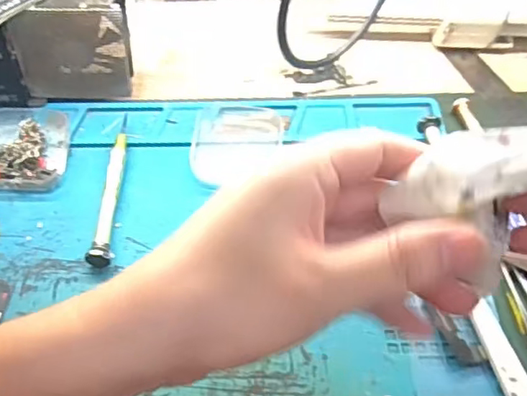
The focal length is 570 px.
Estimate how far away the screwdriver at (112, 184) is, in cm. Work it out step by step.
Opposite edges: (124, 117), (103, 269)
True size across the line of sight ≈ 10.7 cm
Size in pixels = sqrt((124 - 103)^2 + (269 - 117)^2) = 153 px
Depth = focal length * true size / size in pixels = 570 * 10.7 / 153 = 39.9 cm
